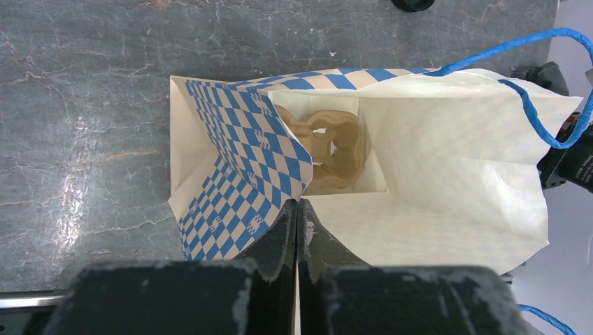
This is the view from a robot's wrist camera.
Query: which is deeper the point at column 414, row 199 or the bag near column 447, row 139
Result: the point at column 414, row 199
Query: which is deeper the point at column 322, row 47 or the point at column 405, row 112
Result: the point at column 322, row 47
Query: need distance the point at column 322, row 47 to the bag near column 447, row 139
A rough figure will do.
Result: ~9 inches
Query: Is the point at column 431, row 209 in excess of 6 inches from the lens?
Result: yes
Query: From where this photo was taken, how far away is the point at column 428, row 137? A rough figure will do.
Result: ~13 inches
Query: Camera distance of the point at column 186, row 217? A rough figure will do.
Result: ~12 inches
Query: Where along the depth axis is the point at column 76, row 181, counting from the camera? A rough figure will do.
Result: ~13 inches
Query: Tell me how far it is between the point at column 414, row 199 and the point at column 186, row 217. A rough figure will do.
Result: ~10 inches
